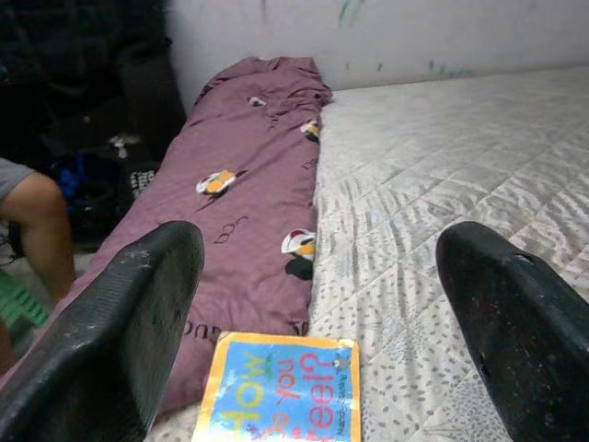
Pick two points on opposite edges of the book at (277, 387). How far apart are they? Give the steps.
Actual size ~ 17.9 cm
Edges: (206, 387), (359, 387)
Size in pixels = 359 - 206 = 153 px
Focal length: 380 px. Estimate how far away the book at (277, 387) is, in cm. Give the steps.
Distance from the camera = focal length * actual size / size in pixels = 380 * 17.9 / 153 = 44.5 cm
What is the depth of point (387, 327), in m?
0.508
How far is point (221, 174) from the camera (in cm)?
90.5
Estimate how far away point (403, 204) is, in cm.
74.1
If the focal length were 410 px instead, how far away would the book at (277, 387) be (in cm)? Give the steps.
Distance from the camera = focal length * actual size / size in pixels = 410 * 17.9 / 153 = 48.0 cm
